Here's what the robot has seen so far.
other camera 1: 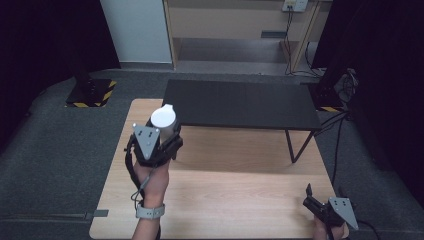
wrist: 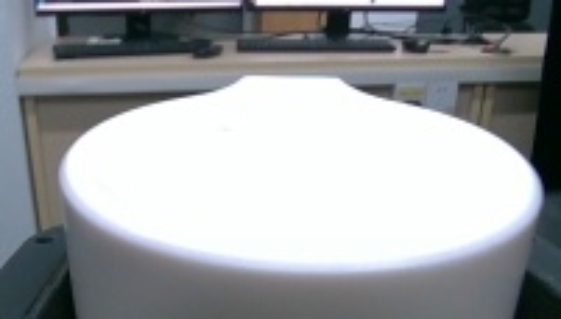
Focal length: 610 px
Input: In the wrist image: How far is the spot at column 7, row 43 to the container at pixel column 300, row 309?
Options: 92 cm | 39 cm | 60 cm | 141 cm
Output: 141 cm
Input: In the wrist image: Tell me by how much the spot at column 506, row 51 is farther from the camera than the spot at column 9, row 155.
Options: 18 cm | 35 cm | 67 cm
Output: 35 cm
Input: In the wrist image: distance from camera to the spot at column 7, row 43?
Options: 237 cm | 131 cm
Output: 131 cm
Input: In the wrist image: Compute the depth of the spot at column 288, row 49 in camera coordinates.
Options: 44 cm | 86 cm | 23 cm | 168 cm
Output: 168 cm
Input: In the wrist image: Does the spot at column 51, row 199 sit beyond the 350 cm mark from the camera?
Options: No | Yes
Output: No
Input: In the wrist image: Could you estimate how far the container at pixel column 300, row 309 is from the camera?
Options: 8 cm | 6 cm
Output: 6 cm
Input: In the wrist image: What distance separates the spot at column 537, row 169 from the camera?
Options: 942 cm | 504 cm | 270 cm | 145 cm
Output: 145 cm
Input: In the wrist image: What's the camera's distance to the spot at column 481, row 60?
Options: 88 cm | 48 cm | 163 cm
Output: 163 cm
